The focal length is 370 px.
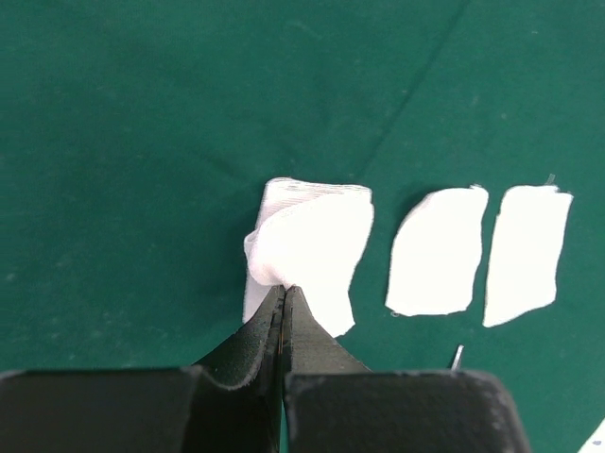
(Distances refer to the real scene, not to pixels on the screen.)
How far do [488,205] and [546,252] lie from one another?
0.056 meters

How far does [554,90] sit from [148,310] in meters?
0.205

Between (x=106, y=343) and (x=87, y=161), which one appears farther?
(x=106, y=343)

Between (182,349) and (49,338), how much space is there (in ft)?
0.164

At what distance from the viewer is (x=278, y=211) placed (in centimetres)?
13.9

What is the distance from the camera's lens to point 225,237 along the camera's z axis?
0.147m

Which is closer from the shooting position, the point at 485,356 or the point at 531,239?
the point at 531,239

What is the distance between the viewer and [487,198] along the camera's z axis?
0.180 metres

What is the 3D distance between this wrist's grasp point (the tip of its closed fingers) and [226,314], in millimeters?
32

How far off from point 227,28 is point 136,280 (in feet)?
0.321

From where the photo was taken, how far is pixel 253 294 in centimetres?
15.8

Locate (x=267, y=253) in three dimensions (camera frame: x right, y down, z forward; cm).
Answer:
(-1.5, 0.9, 13.7)

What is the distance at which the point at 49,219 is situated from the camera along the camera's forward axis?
0.413ft

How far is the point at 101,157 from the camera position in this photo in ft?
0.408

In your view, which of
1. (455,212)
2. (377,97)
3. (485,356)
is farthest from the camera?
(485,356)

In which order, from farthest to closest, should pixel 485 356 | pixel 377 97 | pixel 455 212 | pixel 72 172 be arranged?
pixel 485 356 → pixel 455 212 → pixel 377 97 → pixel 72 172

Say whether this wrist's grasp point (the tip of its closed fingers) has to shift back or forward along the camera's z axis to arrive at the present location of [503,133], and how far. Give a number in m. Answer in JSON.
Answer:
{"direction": "forward", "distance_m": 0.021}

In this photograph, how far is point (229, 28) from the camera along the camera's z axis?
4.83 inches

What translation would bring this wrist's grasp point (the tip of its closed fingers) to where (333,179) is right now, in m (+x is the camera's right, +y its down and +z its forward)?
(0.018, -0.045, 0.004)

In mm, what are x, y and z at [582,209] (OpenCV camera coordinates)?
(153, -11, 203)

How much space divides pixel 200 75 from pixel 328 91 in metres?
0.047

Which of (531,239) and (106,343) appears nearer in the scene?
(106,343)

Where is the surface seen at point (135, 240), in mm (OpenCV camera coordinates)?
(-65, 4, 137)

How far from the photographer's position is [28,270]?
5.10 inches

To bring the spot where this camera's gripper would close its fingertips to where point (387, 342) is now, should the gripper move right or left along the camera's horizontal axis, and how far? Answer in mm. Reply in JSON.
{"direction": "right", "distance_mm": 49}

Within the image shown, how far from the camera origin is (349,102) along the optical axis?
0.143 meters
